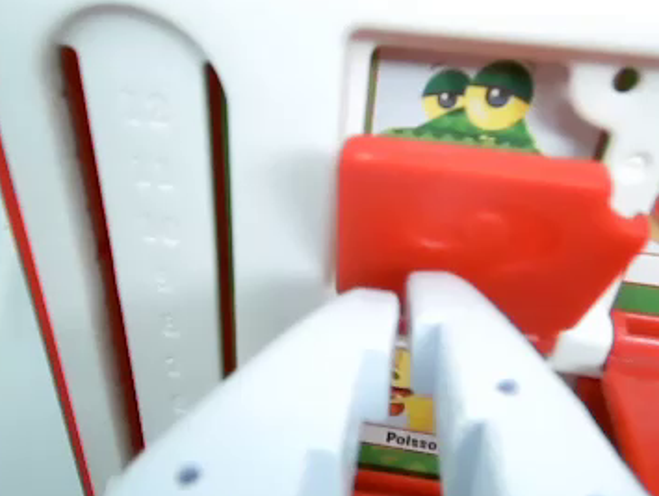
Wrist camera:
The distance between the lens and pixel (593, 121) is 7cm.
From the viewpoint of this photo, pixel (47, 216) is 8cm away.
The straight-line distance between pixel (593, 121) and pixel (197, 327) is 6cm.
